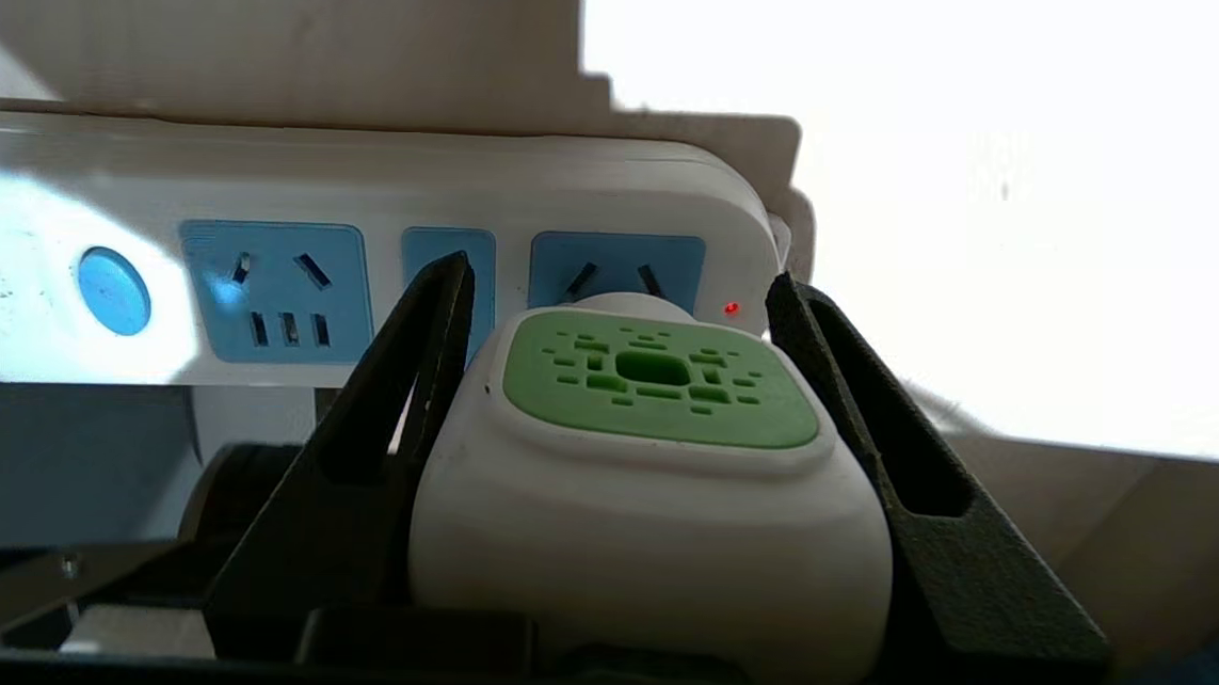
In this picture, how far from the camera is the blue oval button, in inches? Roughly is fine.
Around 6 in.

